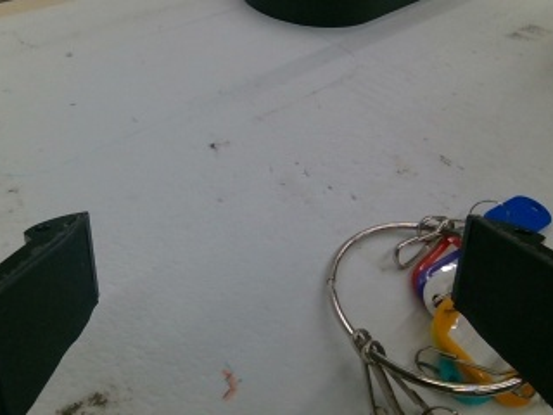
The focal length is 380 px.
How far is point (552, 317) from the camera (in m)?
0.068
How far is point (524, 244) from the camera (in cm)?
7.5
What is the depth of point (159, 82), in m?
0.275
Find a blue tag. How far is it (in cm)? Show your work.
Location: (517, 213)
Endpoints: (497, 205), (551, 220)
Apparent size = √((551 - 497)² + (220 - 205)²) = 56 px
Physical size ≈ 3.1 cm
Distance = focal length × physical size / apparent size = 380 × 3.1 / 56 = 21.0 cm
